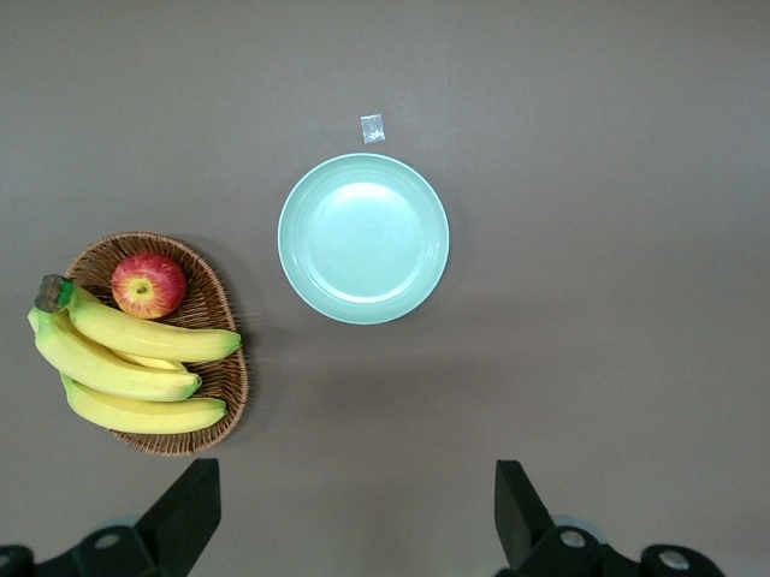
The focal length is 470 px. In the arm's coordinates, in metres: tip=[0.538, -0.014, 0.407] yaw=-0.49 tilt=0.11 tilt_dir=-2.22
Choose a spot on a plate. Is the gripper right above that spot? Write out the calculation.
Plate: pixel (362, 225)
Going straight down, the gripper lands at: (386, 278)
Error right in the image ~ -0.026 m
Error up in the image ~ 0.064 m
Image right, in the arm's axes = (cos(yaw), sin(yaw)) = (cos(-0.49), sin(-0.49)) = (0.882, -0.471)
Image up, in the arm's axes = (-sin(yaw), cos(yaw)) = (0.471, 0.882)
Move = error right * image right + error up * image up = -0.026 * (0.882, -0.471) + 0.064 * (0.471, 0.882) = (0.007, 0.069) m
New position = tip + move = (0.538, -0.014) + (0.007, 0.069) = (0.545, 0.055) m
Length of the move = sqrt(0.007**2 + 0.069**2) = 0.069 m
Lined up (within 0.02 m)? 0.069 >= 0.02, so no
